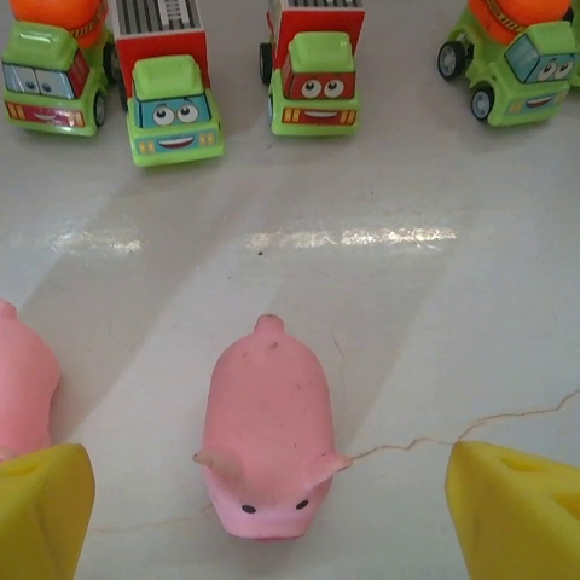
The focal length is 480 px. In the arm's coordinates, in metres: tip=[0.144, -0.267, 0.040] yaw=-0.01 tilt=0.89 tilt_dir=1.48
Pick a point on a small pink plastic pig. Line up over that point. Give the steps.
Small pink plastic pig: pixel (266, 441)
Going straight down, the gripper lands at: (266, 468)
Gap right in the image ~ 0.000 m
Gap up in the image ~ 0.006 m
Image right, in the arm's axes = (cos(yaw), sin(yaw)) = (cos(-0.01), sin(-0.01)) = (1.000, -0.010)
Image up, in the arm's axes = (-sin(yaw), cos(yaw)) = (0.010, 1.000)
Move = gap right * image right + gap up * image up = 0.000 * (1.000, -0.010) + 0.006 * (0.010, 1.000) = (0.000, 0.006) m
Goal = tip + move = (0.144, -0.267) + (0.000, 0.006) = (0.144, -0.261) m
Length of the move = sqrt(0.000**2 + 0.006**2) = 0.006 m
Lined up to begin with (within 0.02 m)? 0.006 < 0.02, so yes
